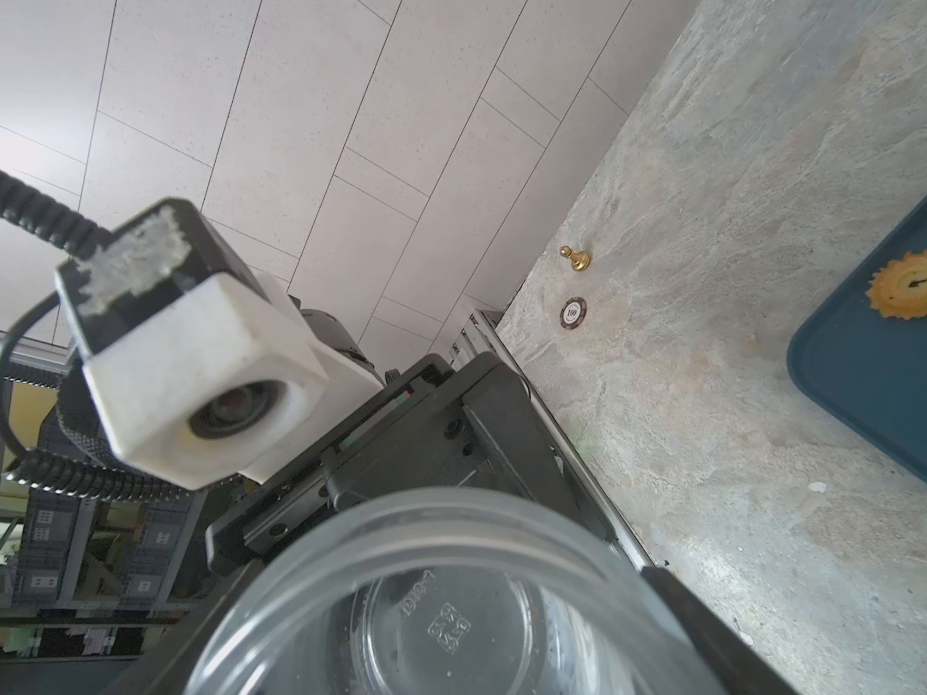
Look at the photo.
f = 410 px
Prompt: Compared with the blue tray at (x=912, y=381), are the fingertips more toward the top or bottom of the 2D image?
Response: bottom

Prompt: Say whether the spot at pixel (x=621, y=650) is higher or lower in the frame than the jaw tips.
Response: lower

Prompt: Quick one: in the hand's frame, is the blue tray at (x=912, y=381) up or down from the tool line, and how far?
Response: down by 0.040 m

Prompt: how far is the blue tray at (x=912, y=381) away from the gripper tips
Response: about 0.328 m

